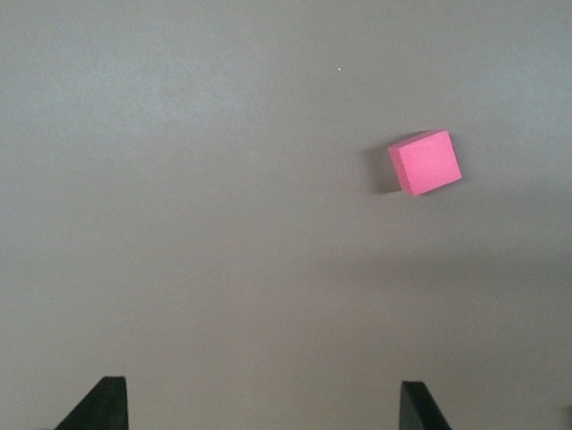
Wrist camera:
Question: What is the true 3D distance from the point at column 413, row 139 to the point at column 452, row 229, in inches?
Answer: about 5.3 inches

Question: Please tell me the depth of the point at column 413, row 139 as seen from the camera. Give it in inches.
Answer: about 22.0 inches

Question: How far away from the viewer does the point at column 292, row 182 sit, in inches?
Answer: about 23.6 inches

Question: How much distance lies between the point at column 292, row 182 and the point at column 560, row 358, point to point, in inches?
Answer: about 17.6 inches

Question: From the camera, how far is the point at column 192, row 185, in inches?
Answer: about 23.7 inches

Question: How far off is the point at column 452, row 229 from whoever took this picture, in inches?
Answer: about 23.8 inches

